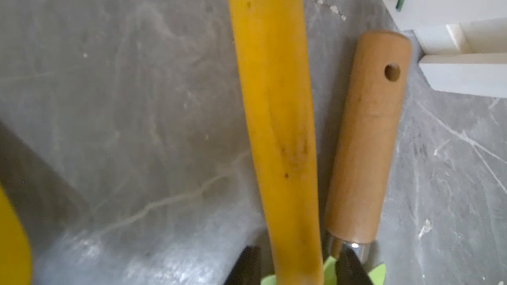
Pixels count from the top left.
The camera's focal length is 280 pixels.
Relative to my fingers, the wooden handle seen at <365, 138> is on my right.
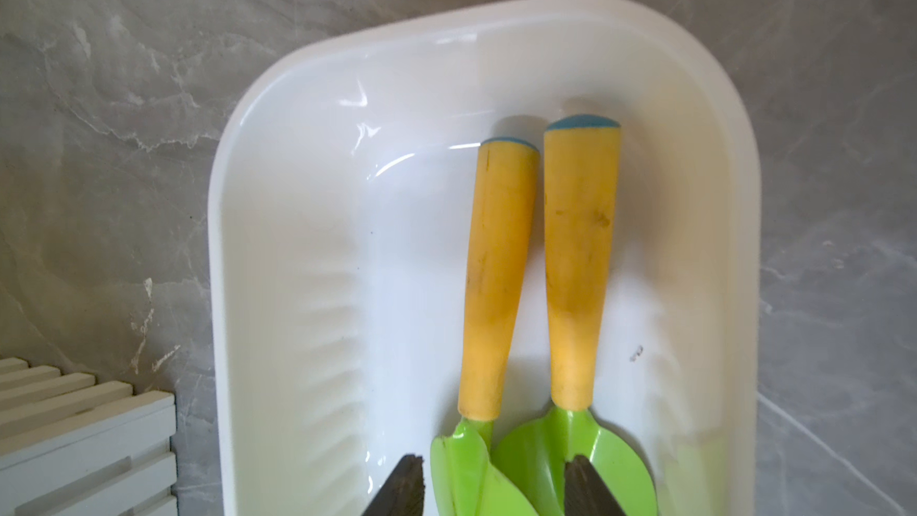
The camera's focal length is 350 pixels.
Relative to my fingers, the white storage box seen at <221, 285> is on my left.
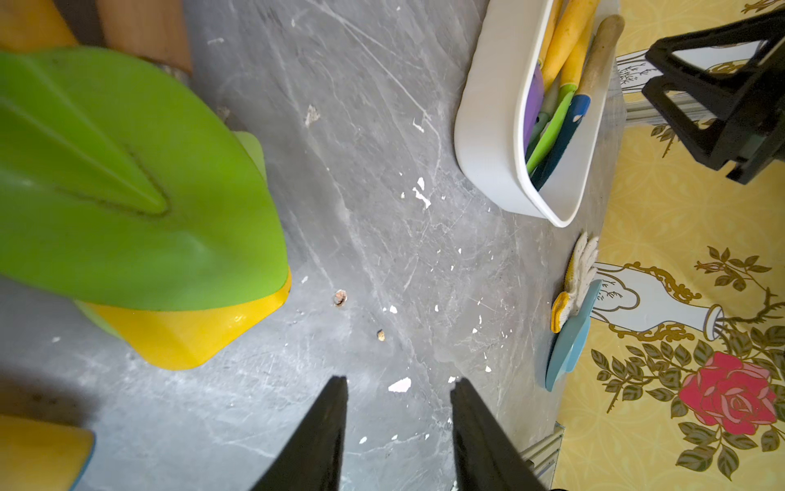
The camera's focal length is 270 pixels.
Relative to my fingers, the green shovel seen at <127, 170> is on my left.
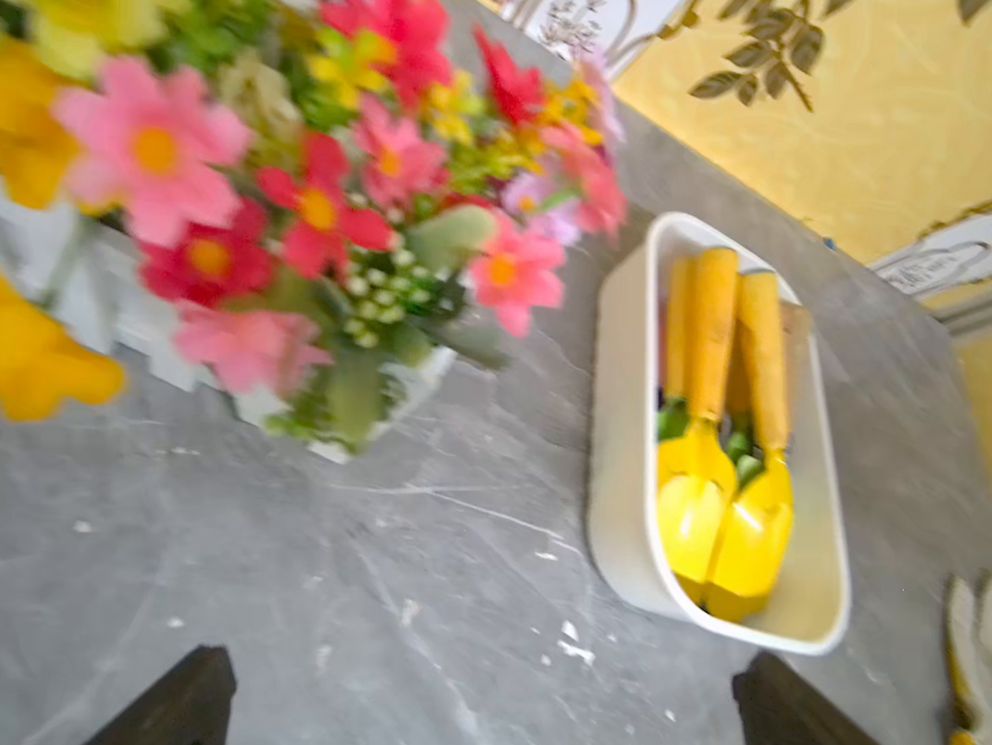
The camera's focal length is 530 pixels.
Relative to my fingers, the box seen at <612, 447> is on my right.
